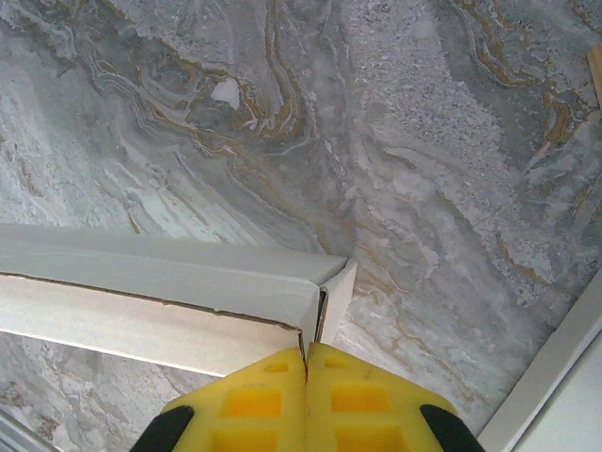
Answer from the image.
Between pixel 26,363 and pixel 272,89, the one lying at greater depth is pixel 26,363.
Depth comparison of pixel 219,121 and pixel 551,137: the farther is pixel 219,121.
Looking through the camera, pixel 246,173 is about 24.0 centimetres away.
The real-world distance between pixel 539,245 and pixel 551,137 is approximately 6.0 centimetres.
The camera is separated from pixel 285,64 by 23.3 centimetres.
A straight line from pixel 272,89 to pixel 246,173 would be 5.6 centimetres long.
